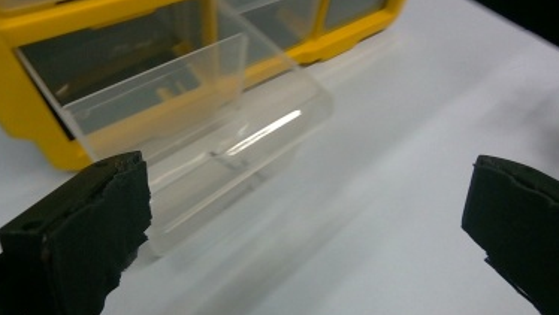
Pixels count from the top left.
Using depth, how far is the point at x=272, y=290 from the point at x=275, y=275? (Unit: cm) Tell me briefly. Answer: The point at x=272, y=290 and the point at x=275, y=275 sit about 1.0 centimetres from each other.
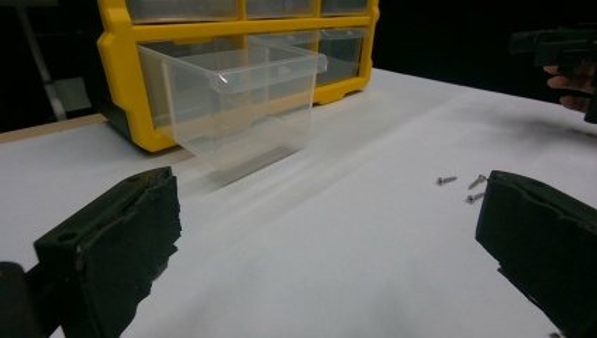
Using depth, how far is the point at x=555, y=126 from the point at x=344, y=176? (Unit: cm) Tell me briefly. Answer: The point at x=555, y=126 and the point at x=344, y=176 sit about 35.0 centimetres from each other.
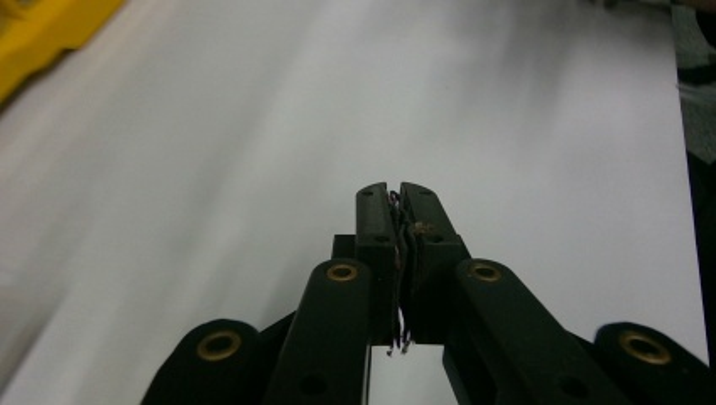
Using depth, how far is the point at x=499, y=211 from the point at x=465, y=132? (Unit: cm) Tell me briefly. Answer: The point at x=499, y=211 and the point at x=465, y=132 sit about 5.0 centimetres from each other.
